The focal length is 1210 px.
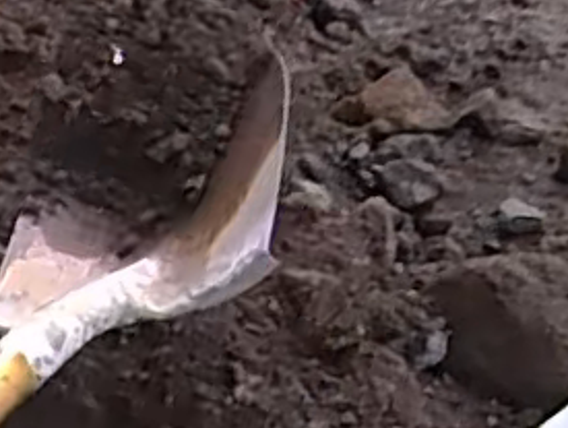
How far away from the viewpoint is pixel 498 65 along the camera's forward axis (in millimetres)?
1482

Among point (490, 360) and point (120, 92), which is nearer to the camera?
point (120, 92)

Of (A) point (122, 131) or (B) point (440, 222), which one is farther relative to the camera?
(B) point (440, 222)

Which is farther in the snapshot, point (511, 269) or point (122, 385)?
point (511, 269)

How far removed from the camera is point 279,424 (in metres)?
0.95

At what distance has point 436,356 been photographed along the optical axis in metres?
1.07

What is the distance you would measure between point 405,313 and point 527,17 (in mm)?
617

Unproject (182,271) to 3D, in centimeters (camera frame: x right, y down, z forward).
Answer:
(-6.7, 3.8, 80.0)

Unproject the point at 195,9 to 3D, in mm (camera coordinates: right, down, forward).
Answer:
(-65, -150, 898)

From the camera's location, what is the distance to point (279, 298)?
1.01 m

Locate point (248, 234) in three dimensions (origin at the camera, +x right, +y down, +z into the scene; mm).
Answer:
(-22, 13, 758)

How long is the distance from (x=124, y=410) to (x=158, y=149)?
0.668 feet

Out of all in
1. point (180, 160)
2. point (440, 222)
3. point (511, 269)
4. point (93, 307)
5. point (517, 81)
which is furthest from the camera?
point (517, 81)

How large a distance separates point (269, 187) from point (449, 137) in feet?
2.06

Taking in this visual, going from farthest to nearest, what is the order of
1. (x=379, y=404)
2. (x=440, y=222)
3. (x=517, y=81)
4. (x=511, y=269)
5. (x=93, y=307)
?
(x=517, y=81) → (x=440, y=222) → (x=511, y=269) → (x=379, y=404) → (x=93, y=307)

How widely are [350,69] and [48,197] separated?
2.143 ft

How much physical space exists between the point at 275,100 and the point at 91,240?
0.544 feet

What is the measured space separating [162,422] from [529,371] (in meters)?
0.33

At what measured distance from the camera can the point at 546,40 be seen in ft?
4.97

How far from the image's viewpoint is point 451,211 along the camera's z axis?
4.279 ft

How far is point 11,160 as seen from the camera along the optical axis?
116.9 centimetres

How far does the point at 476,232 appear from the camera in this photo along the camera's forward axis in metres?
1.29

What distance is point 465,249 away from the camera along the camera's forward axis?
1.29 m
